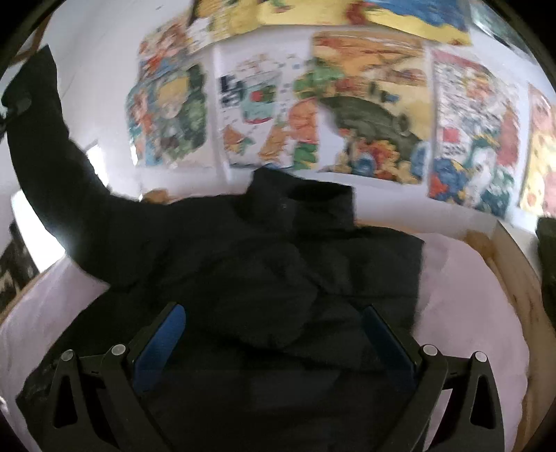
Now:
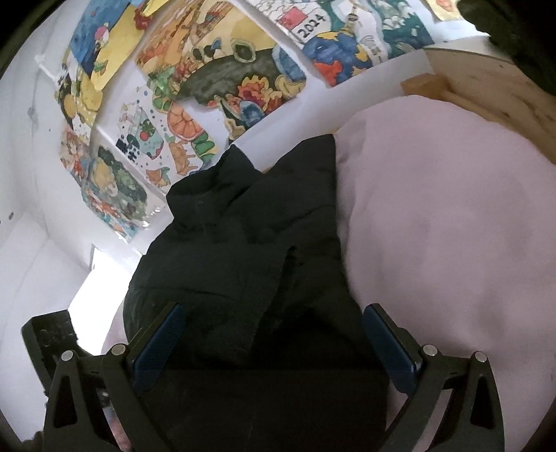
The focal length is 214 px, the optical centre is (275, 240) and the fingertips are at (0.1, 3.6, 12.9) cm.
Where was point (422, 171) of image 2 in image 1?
[476, 308]
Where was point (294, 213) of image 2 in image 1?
[391, 289]
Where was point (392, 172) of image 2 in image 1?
[459, 299]
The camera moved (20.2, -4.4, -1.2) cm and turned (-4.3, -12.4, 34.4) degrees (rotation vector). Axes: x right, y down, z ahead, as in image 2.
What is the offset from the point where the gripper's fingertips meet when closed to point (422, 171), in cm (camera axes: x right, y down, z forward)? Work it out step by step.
In image 1: (476, 308)
Lens distortion: too large to triangulate
Depth by eye: about 14.1 cm
Right of the camera: about 12.4 cm
Down from the camera: about -5.8 cm
Offset = (right, down, depth) - fingertips = (12.4, -5.8, 14.1) - (0.1, 3.6, 12.9) = (12.3, -9.4, 1.2) cm
If I closed now, would that point be between the fingertips? no
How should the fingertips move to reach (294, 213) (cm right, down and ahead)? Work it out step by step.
In image 1: (391, 289)
Lens distortion: too large to triangulate
Depth by eye: about 22.4 cm
Right of the camera = (x - centre x) * depth / focal length = (294 - 275) * 22.4 / 214 = 2.0 cm
Down from the camera = (y - centre y) * depth / focal length = (213 - 240) * 22.4 / 214 = -2.8 cm
Offset = (right, down, depth) - fingertips = (2.0, -2.8, 22.4) - (0.1, 3.6, 12.9) = (1.9, -6.4, 9.5) cm
If I closed now, would that point be between the fingertips? no
